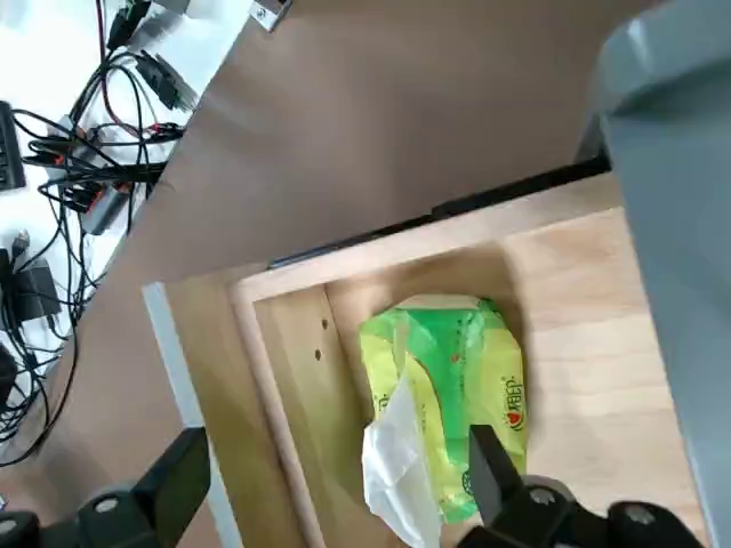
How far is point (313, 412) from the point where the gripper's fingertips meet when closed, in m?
0.144

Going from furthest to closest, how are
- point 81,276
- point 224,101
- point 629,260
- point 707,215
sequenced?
point 81,276, point 224,101, point 629,260, point 707,215

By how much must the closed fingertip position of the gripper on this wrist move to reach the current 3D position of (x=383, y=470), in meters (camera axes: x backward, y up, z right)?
(-0.068, -0.044, 0.017)

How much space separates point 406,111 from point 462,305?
11.37 inches

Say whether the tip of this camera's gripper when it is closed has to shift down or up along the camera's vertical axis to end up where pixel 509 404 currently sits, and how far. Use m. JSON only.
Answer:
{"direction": "down", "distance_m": 0.022}

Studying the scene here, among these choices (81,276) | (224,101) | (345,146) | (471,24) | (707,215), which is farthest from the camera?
(81,276)

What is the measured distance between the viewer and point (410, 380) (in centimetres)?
25.0

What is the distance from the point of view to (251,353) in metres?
0.269

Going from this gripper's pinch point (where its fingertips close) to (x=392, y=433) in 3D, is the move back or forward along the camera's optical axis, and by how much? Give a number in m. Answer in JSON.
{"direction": "forward", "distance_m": 0.074}

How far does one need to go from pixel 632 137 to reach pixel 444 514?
227 millimetres

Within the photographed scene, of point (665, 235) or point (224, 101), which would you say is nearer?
point (665, 235)

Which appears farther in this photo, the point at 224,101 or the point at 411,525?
the point at 224,101

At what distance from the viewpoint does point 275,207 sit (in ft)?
1.823

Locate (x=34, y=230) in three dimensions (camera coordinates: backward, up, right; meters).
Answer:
(-0.755, 0.079, -0.572)

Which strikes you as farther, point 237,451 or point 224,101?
point 224,101

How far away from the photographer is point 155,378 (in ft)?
2.263

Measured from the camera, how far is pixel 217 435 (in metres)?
0.239

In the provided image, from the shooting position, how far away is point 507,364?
25.9cm

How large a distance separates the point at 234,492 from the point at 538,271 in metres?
0.220

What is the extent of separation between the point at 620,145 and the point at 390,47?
0.404 meters

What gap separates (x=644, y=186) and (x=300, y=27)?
48.7 centimetres

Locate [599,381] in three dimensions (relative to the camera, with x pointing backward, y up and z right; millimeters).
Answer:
(-273, -66, 144)

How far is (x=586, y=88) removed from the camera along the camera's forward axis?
1.324 feet

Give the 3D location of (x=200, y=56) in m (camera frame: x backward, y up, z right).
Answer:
(-0.571, 0.286, -0.217)

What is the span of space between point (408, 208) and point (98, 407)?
651mm

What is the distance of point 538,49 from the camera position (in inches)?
16.30

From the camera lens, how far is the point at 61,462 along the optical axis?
0.828 metres
